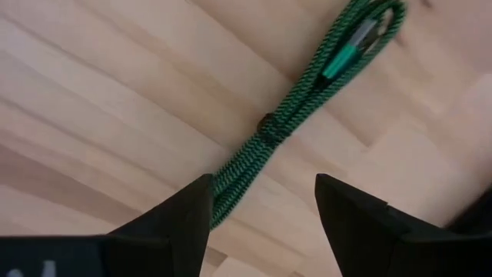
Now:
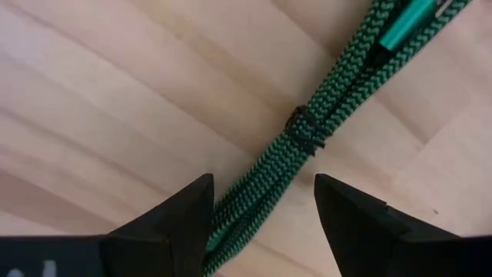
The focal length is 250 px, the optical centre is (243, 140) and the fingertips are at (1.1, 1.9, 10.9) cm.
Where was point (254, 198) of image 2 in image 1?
[228, 182]
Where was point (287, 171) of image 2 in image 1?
[256, 160]
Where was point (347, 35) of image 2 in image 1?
[299, 67]
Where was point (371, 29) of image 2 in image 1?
[318, 63]
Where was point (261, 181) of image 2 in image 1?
[236, 168]
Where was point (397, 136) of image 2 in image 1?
[344, 139]
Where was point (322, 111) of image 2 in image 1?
[283, 117]
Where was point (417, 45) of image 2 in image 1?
[350, 75]
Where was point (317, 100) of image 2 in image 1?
[281, 109]
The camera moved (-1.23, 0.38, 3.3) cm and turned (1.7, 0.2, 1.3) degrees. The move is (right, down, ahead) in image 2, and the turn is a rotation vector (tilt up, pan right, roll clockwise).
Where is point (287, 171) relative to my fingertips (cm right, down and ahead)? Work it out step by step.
Match in image 1: (256, 160)
Lens distortion: small
With the camera's turn undone = (256, 160) rotated by (-1.7, -0.2, -1.3) degrees = (256, 167)
Disparity in x = 256 - 287 = -31 px
Pixels from centre = 256 - 243 = 13 px
Depth = (focal length * move right - pixels from centre * move ahead) / disparity = (250 * (-1.23) - 13 * 3.3) / (-31) = (-307.5 - 42.9) / (-31) = -350.4 / (-31) = 11.3 cm
Right of the camera = (x - centre x) * depth / focal length = (287 - 243) * 11.3 / 250 = 2.0 cm
Down from the camera = (y - centre y) * depth / focal length = (171 - 140) * 11.3 / 250 = 1.4 cm
From the fingertips = (right, down, depth) - fingertips = (2.0, 1.4, 11.3) - (1.1, 1.9, 10.9) = (0.9, -0.5, 0.4) cm
Would the fingertips close on that exact spot? maybe
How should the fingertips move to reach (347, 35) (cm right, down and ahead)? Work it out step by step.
Match in image 1: (299, 67)
Lens distortion: small
With the camera's turn undone = (299, 67) rotated by (-1.7, -0.2, -1.3) degrees = (296, 74)
Disparity in x = 296 - 347 = -51 px
Pixels from centre = 296 - 243 = 53 px
Depth = (focal length * move right - pixels from centre * move ahead) / disparity = (250 * (-1.23) - 53 * 3.3) / (-51) = (-307.5 - 174.9) / (-51) = -482.4 / (-51) = 9.5 cm
Right of the camera = (x - centre x) * depth / focal length = (347 - 243) * 9.5 / 250 = 4.0 cm
Down from the camera = (y - centre y) * depth / focal length = (35 - 140) * 9.5 / 250 = -4.0 cm
From the fingertips = (right, down, depth) - fingertips = (4.0, -4.0, 9.5) - (1.1, 1.9, 10.9) = (2.9, -5.9, -1.4) cm
Would the fingertips close on that exact spot? no
